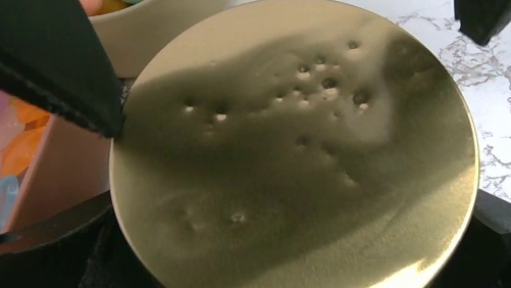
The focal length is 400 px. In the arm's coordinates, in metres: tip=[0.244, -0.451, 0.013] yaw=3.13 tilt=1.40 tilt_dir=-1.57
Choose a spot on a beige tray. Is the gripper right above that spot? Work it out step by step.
Beige tray: at (133, 34)
Going straight down, the gripper lands at: (296, 164)
Gap right in the picture ≈ -0.058 m
Gap up in the picture ≈ 0.039 m
Picture right, in the arm's axes = (cos(yaw), sin(yaw)) = (cos(3.13), sin(3.13)) = (-1.000, 0.012)
Picture up, in the arm's axes = (-sin(yaw), cos(yaw)) = (-0.012, -1.000)
Move = gap right · picture right + gap up · picture up = -0.058 · (-1.000, 0.012) + 0.039 · (-0.012, -1.000) = (0.058, -0.040) m
New position = tip + move = (0.244, -0.451) + (0.058, -0.040) = (0.302, -0.491) m
Distance to move = √(0.058² + (-0.040)²) = 0.070 m
Lined up (within 0.02 m)? 0.070 ≥ 0.02, so no
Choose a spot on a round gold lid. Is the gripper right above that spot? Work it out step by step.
Round gold lid: at (296, 153)
Going straight down, the gripper lands at: (296, 164)
Gap right in the picture ≈ 0.004 m
Gap up in the picture ≈ -0.023 m (as if seen from straight overhead; perspective puts the point's pixel above the landing spot)
Picture right, in the arm's axes = (cos(yaw), sin(yaw)) = (cos(3.13), sin(3.13)) = (-1.000, 0.012)
Picture up, in the arm's axes = (-sin(yaw), cos(yaw)) = (-0.012, -1.000)
Move = gap right · picture right + gap up · picture up = 0.004 · (-1.000, 0.012) + (-0.023) · (-0.012, -1.000) = (-0.004, 0.023) m
New position = tip + move = (0.244, -0.451) + (-0.004, 0.023) = (0.240, -0.428) m
Distance to move = √((-0.004)² + 0.023²) = 0.023 m
Lined up (within 0.02 m)? 0.023 ≥ 0.02, so no
